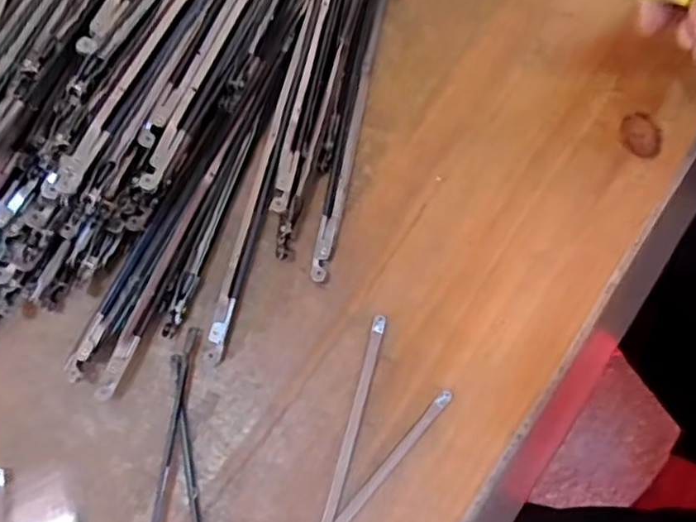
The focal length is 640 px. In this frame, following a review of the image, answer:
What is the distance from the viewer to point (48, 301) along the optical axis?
259 millimetres

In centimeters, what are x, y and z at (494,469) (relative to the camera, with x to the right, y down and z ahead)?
(5.8, 8.2, 24.7)

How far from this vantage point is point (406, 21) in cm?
29.7

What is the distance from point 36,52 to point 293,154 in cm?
10.3

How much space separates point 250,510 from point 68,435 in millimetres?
79

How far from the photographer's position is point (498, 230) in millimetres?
274

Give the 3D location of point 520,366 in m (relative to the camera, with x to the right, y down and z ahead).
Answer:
(0.071, 0.043, 0.260)

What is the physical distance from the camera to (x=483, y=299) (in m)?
0.265

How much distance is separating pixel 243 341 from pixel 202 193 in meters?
0.063

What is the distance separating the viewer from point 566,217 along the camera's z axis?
0.275 m

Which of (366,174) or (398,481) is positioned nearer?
(398,481)

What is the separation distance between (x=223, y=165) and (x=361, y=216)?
0.201 feet

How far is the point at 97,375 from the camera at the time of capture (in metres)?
0.255

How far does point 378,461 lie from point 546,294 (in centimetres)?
9.8

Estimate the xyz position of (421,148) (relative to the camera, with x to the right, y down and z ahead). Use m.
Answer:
(0.032, -0.048, 0.281)

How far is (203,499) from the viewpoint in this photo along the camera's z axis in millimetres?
243

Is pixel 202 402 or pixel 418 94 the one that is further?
pixel 418 94

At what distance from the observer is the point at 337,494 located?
24.1 cm

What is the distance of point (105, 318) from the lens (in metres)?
0.249

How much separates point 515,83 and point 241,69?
0.396ft
